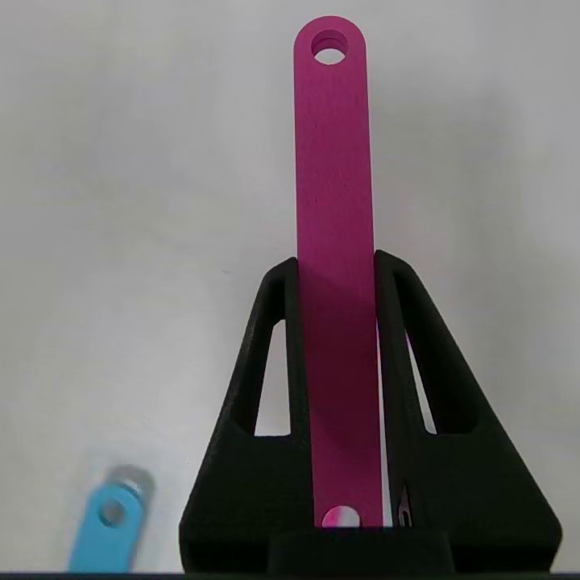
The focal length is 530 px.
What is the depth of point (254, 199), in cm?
19.9
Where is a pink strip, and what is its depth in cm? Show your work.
Location: (333, 122)
Endpoints: (299, 273), (373, 270)
Span in the image = √((373 − 299)² + (273 − 270)²) = 74 px
True span ≈ 1.7 cm
Distance from the camera = focal length × true span ÷ span in the image = 530 × 1.7 ÷ 74 = 12.2 cm
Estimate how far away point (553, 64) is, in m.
0.20
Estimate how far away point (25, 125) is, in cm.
20.4
